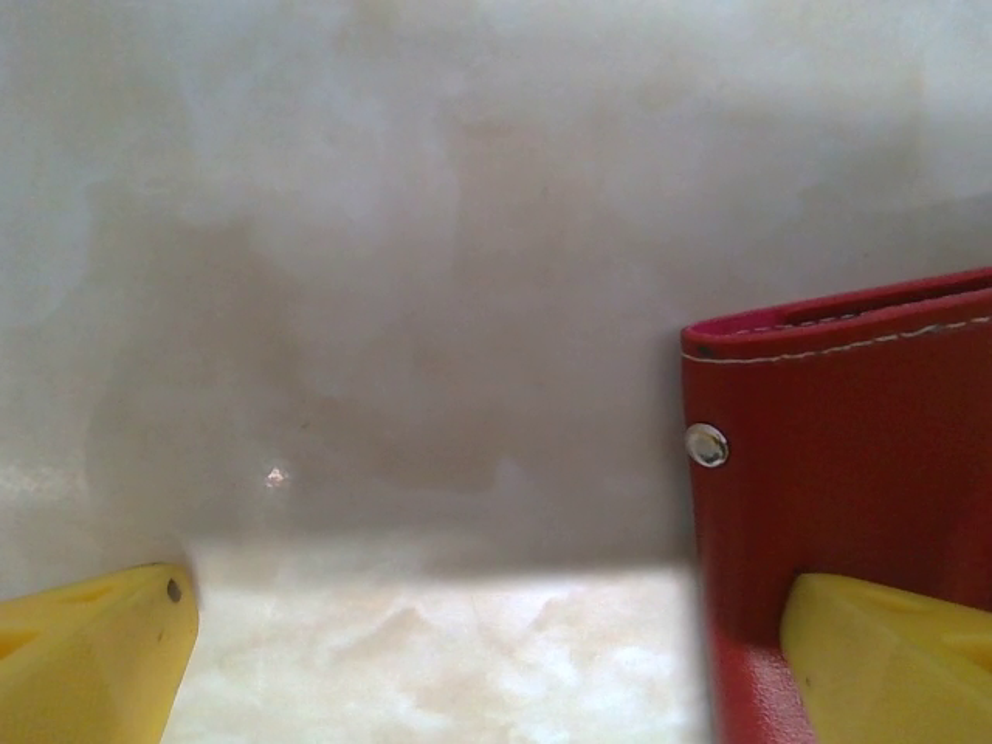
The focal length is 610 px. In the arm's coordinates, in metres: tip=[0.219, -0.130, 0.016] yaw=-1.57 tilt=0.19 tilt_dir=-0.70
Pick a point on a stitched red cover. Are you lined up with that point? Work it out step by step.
Stitched red cover: at (848, 402)
Where the gripper would land: (485, 571)
Error right in the image: about 0.045 m
Error up in the image: about 0.035 m
Image right, in the arm's axes = (cos(yaw), sin(yaw)) = (cos(-1.57), sin(-1.57)) = (0.001, -1.000)
Image up, in the arm's axes = (-sin(yaw), cos(yaw)) = (1.000, 0.001)
Move = error right * image right + error up * image up = 0.045 * (0.001, -1.000) + 0.035 * (1.000, 0.001) = (0.035, -0.045) m
Goal = tip + move = (0.219, -0.130) + (0.035, -0.045) = (0.254, -0.175) m
Length of the move = sqrt(0.035^2 + (-0.045)^2) = 0.057 m
Lined up (within 0.02 m)? 0.057 >= 0.02, so no
